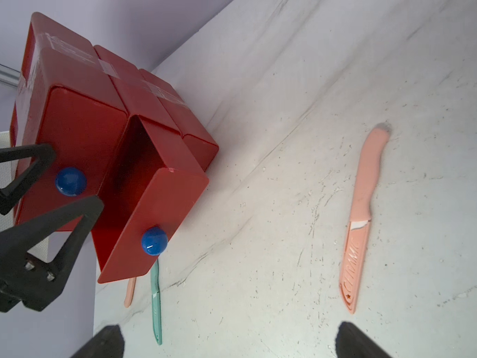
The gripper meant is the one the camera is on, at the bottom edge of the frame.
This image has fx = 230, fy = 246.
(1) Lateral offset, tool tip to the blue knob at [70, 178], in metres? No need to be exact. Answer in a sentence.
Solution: The lateral shift required before the jaws line up with the blue knob at [70, 178] is 0.17 metres to the left.
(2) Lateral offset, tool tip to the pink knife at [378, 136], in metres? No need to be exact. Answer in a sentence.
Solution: The lateral shift required before the jaws line up with the pink knife at [378, 136] is 0.15 metres to the right.
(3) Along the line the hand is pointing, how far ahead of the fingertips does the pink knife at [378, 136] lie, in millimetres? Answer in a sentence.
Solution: The forward distance from the fingertips along the gripper's pointing direction to the pink knife at [378, 136] is 169 millimetres.
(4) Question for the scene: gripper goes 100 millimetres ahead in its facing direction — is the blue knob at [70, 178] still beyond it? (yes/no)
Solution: yes
